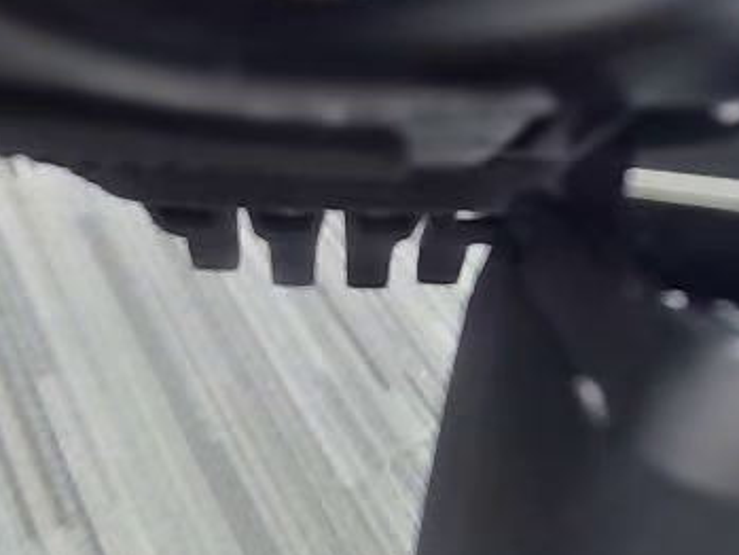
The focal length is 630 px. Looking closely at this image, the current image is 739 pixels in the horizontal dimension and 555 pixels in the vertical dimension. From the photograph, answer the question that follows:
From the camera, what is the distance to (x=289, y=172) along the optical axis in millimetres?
61

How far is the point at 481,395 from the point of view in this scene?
0.207 feet

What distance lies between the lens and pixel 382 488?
0.632 metres

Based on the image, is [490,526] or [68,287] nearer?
[490,526]

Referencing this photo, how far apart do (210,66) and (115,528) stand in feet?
1.828

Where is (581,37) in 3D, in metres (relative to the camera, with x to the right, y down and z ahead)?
(0.016, -0.018, 0.048)

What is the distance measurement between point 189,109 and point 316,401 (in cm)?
62.9

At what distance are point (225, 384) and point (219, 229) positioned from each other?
1.835 ft

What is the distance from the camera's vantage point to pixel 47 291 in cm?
60.9

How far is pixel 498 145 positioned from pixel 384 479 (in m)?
0.623

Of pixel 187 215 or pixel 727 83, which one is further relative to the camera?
pixel 187 215

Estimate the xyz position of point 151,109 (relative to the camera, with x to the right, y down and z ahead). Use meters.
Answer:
(-0.017, -0.013, 0.050)

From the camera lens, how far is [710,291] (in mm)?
53

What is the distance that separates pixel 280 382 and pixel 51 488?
23.4 centimetres

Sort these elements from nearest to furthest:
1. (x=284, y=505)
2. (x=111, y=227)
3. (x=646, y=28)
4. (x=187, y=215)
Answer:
1. (x=646, y=28)
2. (x=187, y=215)
3. (x=284, y=505)
4. (x=111, y=227)

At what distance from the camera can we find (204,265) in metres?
0.113

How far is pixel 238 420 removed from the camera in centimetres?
61.1

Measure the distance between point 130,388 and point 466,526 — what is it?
58.2cm

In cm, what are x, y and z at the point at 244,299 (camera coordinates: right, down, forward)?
(-14.1, 2.7, 69.7)

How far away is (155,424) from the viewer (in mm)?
577

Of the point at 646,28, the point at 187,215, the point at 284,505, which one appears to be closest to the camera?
the point at 646,28

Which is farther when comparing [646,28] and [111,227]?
[111,227]

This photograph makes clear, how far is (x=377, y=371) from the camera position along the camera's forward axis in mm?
713
